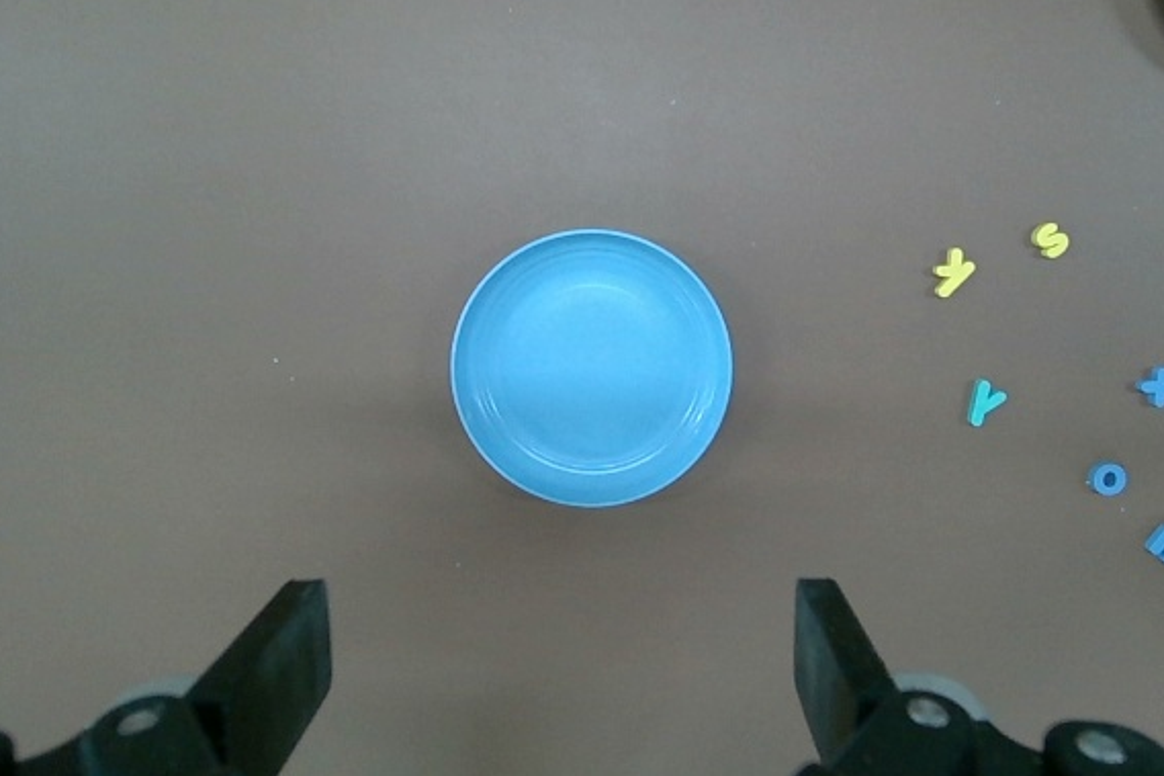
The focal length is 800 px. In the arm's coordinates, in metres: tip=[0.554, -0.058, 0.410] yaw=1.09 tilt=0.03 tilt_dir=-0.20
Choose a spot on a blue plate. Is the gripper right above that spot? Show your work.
Blue plate: pixel (592, 340)
Where the gripper would land: (595, 317)
Gap right in the picture ~ -0.003 m
Gap up in the picture ~ -0.016 m
Picture right, in the arm's axes = (cos(yaw), sin(yaw)) = (cos(1.09), sin(1.09)) = (0.462, 0.887)
Picture up, in the arm's axes = (-sin(yaw), cos(yaw)) = (-0.887, 0.462)
Move = gap right * picture right + gap up * picture up = -0.003 * (0.462, 0.887) + (-0.016) * (-0.887, 0.462) = (0.013, -0.010) m
New position = tip + move = (0.554, -0.058) + (0.013, -0.010) = (0.567, -0.068) m
Length of the move = sqrt(0.013**2 + (-0.010)**2) = 0.016 m
Lined up (within 0.02 m)? 0.016 < 0.02, so yes
